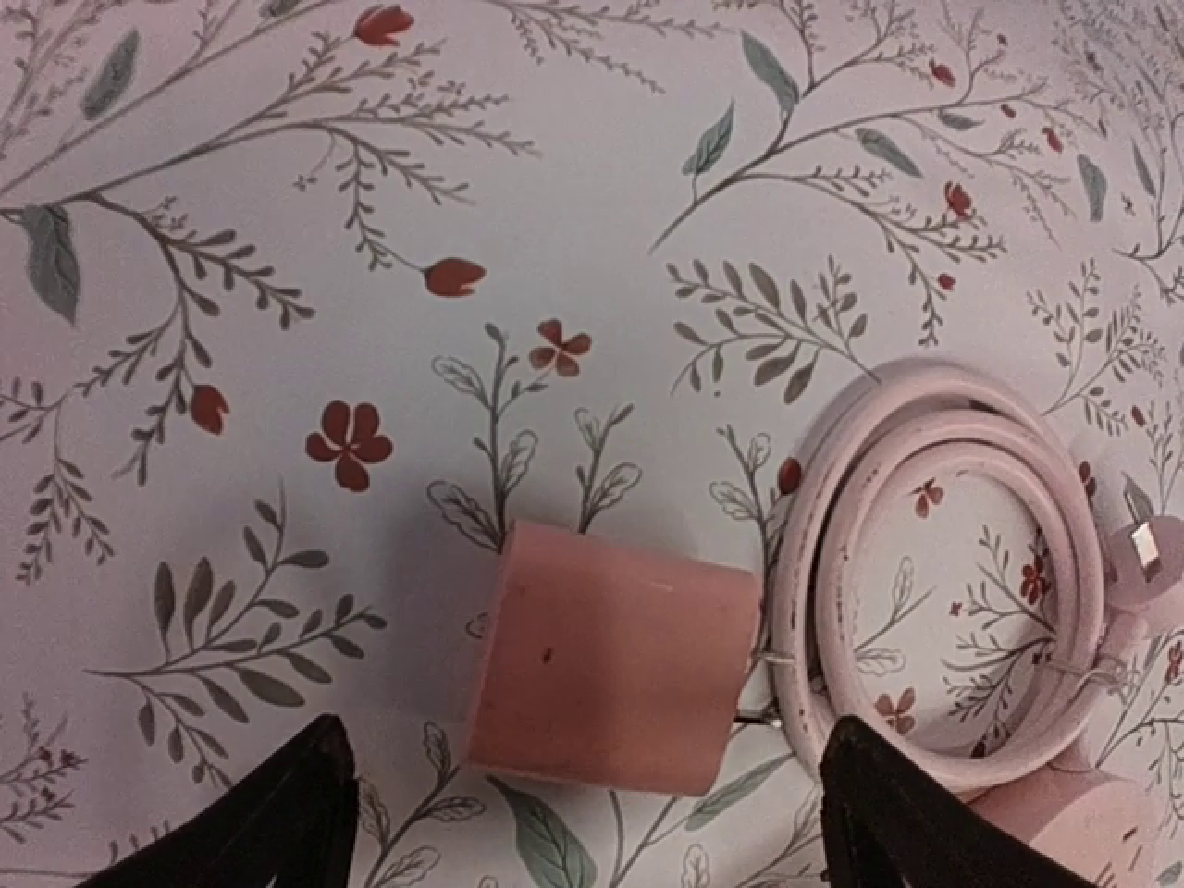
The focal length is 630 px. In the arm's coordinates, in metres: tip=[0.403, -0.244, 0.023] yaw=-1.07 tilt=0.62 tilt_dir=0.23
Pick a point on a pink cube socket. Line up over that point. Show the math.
Pink cube socket: pixel (618, 655)
Where the gripper would land: (588, 761)
Gap right in the picture ≈ 0.004 m
Gap up in the picture ≈ 0.020 m
Picture right, in the arm's axes = (cos(yaw), sin(yaw)) = (cos(-1.07), sin(-1.07)) = (0.480, -0.877)
Picture up, in the arm's axes = (-sin(yaw), cos(yaw)) = (0.877, 0.480)
Move = gap right × picture right + gap up × picture up = 0.004 × (0.480, -0.877) + 0.020 × (0.877, 0.480) = (0.019, 0.006) m
Target = tip + move = (0.403, -0.244) + (0.019, 0.006) = (0.422, -0.238) m
Distance to move = √(0.019² + 0.006²) = 0.01992 m
Lined up to begin with (within 0.02 m)? 0.01992 < 0.02, so yes
